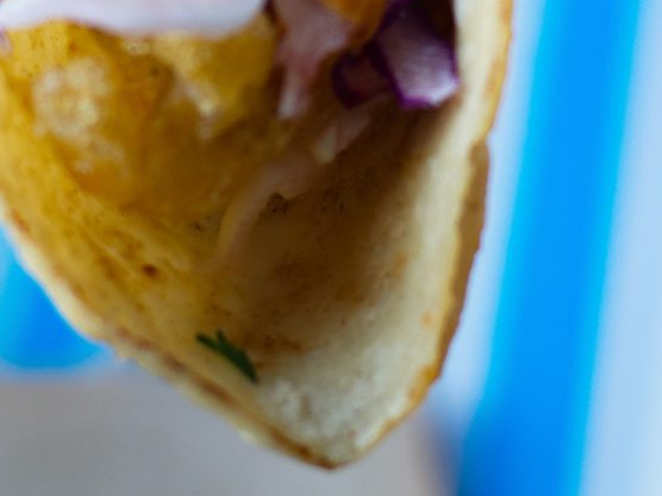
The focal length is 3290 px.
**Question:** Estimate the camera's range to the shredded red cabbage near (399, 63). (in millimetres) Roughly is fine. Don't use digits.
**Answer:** Three hundred seventy-eight millimetres.

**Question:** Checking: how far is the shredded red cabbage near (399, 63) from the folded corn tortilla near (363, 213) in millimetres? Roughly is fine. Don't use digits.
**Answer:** Twenty-three millimetres.

